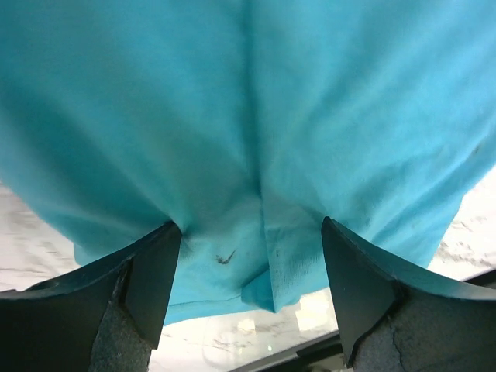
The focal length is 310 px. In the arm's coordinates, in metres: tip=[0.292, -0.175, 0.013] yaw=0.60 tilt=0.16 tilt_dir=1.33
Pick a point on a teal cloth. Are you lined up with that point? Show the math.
Teal cloth: pixel (238, 120)
Spot straight below the gripper: (248, 225)
Gap right in the picture ≈ -0.003 m
Gap up in the picture ≈ 0.059 m
Picture right, in the arm's axes = (cos(yaw), sin(yaw)) = (cos(0.60), sin(0.60)) = (0.825, 0.565)
Picture up, in the arm's axes = (-sin(yaw), cos(yaw)) = (-0.565, 0.825)
Move = gap right × picture right + gap up × picture up = -0.003 × (0.825, 0.565) + 0.059 × (-0.565, 0.825) = (-0.036, 0.047) m
Target = tip + move = (0.292, -0.175) + (-0.036, 0.047) = (0.256, -0.128) m
Distance to move = √((-0.036)² + 0.047²) = 0.059 m
Lined up (within 0.02 m)? 0.059 ≥ 0.02, so no
